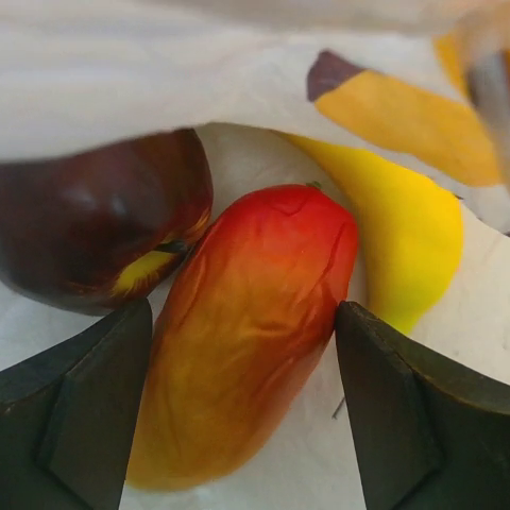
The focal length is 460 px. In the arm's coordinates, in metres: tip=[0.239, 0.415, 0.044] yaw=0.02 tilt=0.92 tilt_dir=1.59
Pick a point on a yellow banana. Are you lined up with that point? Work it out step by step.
Yellow banana: at (398, 235)
Spot straight below the gripper: (242, 310)
Error right in the image ≈ 0.054 m
Error up in the image ≈ 0.026 m
Image right, in the arm's axes = (cos(yaw), sin(yaw)) = (cos(0.02), sin(0.02)) = (1.000, 0.020)
Image up, in the arm's axes = (-sin(yaw), cos(yaw)) = (-0.020, 1.000)
Move = error right · image right + error up · image up = 0.054 · (1.000, 0.020) + 0.026 · (-0.020, 1.000) = (0.053, 0.027) m
Target = tip + move = (0.239, 0.415) + (0.053, 0.027) = (0.292, 0.442) m
Distance to move = √(0.053² + 0.027²) = 0.059 m
Lined up (within 0.02 m)? 0.059 ≥ 0.02, so no
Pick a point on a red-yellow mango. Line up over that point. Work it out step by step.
Red-yellow mango: at (230, 384)
Spot straight below the gripper: (242, 310)
Error right in the image ≈ -0.003 m
Error up in the image ≈ -0.020 m
Image right, in the arm's axes = (cos(yaw), sin(yaw)) = (cos(0.02), sin(0.02)) = (1.000, 0.020)
Image up, in the arm's axes = (-sin(yaw), cos(yaw)) = (-0.020, 1.000)
Move = error right · image right + error up · image up = -0.003 · (1.000, 0.020) + (-0.020) · (-0.020, 1.000) = (-0.003, -0.020) m
Target = tip + move = (0.239, 0.415) + (-0.003, -0.020) = (0.236, 0.395) m
Distance to move = √((-0.003)² + (-0.020)²) = 0.02022 m
Lined up already (within 0.02 m)? 0.02022 ≥ 0.02, so no
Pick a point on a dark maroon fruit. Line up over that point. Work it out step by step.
Dark maroon fruit: at (81, 223)
Spot straight below the gripper: (242, 310)
Error right in the image ≈ -0.042 m
Error up in the image ≈ 0.025 m
Image right, in the arm's axes = (cos(yaw), sin(yaw)) = (cos(0.02), sin(0.02)) = (1.000, 0.020)
Image up, in the arm's axes = (-sin(yaw), cos(yaw)) = (-0.020, 1.000)
Move = error right · image right + error up · image up = -0.042 · (1.000, 0.020) + 0.025 · (-0.020, 1.000) = (-0.043, 0.024) m
Target = tip + move = (0.239, 0.415) + (-0.043, 0.024) = (0.196, 0.439) m
Distance to move = √((-0.043)² + 0.024²) = 0.049 m
Lined up already (within 0.02 m)? 0.049 ≥ 0.02, so no
